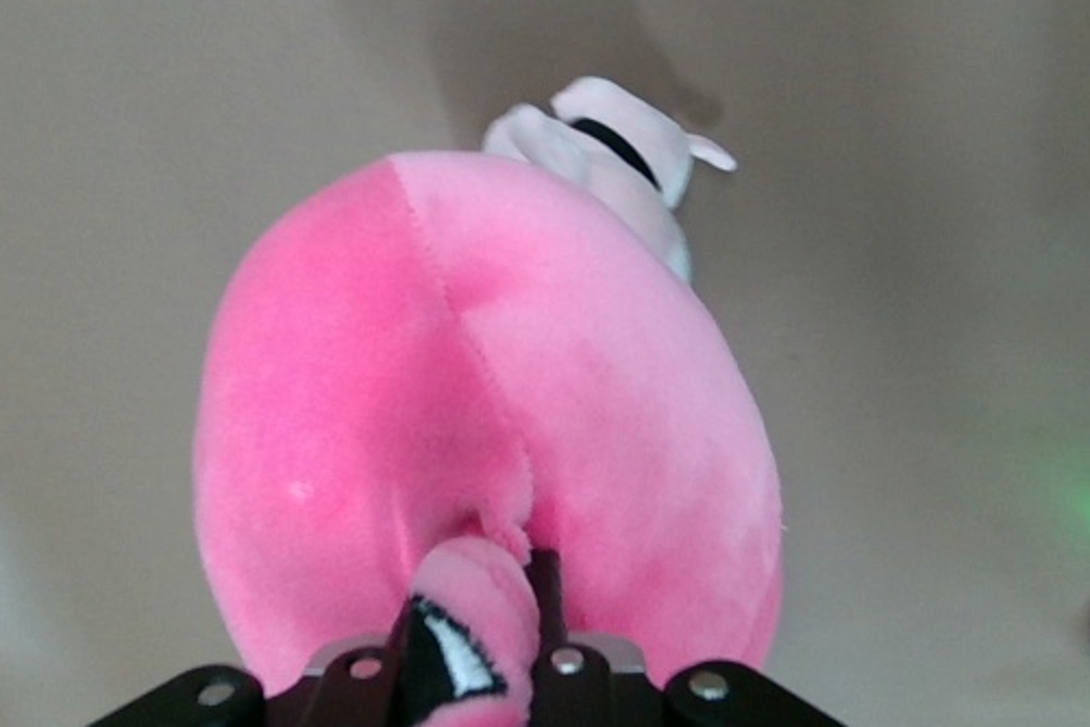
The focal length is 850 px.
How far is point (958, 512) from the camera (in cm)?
68.1
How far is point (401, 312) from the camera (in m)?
0.172
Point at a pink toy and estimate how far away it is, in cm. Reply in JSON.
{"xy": [464, 377], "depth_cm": 17.2}
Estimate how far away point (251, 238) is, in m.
0.508
